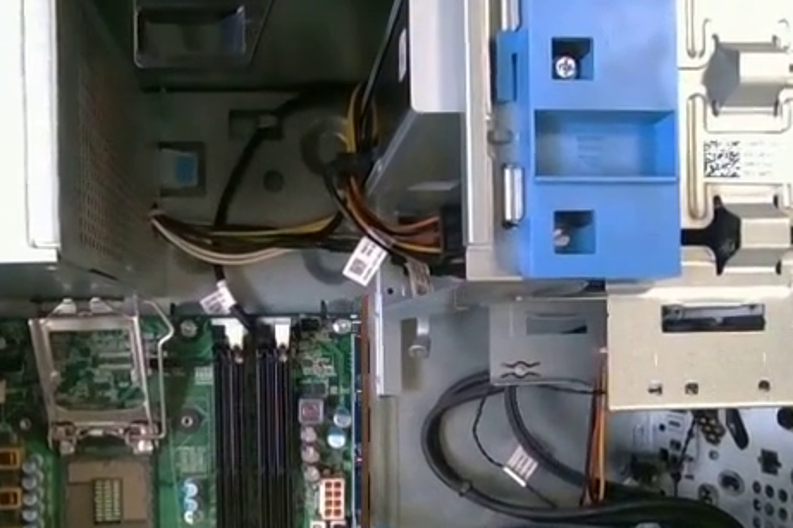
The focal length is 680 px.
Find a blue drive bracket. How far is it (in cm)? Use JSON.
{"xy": [585, 74], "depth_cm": 17.1}
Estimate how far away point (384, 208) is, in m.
0.30
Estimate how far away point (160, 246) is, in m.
0.31
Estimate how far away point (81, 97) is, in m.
0.20
